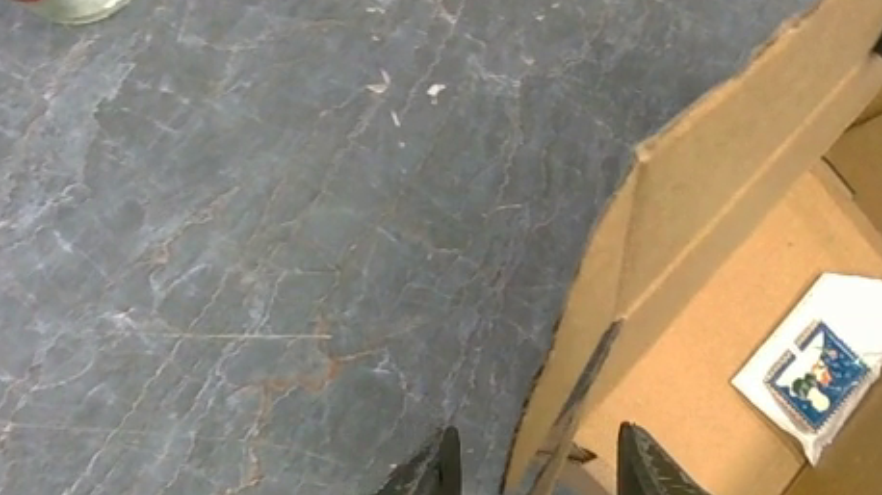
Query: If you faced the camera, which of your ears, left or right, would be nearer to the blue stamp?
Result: left
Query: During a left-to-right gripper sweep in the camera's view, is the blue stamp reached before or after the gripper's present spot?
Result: after
